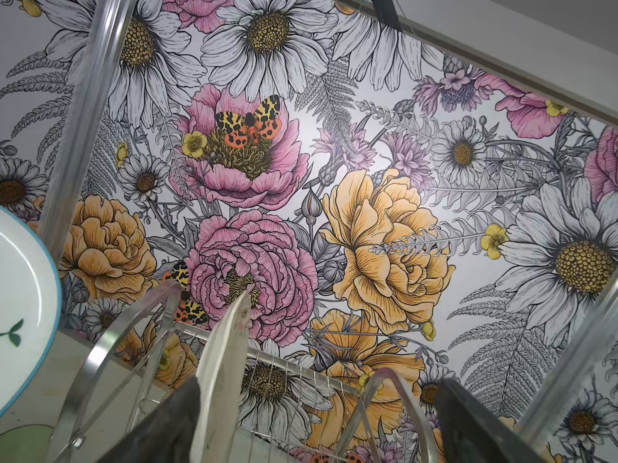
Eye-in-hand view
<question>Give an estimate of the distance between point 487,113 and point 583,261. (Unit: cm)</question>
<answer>35.3 cm.</answer>
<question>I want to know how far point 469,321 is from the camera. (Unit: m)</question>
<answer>0.560 m.</answer>
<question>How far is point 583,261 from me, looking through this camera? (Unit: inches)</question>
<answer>20.4 in.</answer>
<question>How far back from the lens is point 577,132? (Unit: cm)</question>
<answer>51.1 cm.</answer>
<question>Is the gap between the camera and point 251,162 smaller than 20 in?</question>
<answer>No.</answer>
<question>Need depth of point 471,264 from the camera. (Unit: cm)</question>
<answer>55.5 cm.</answer>
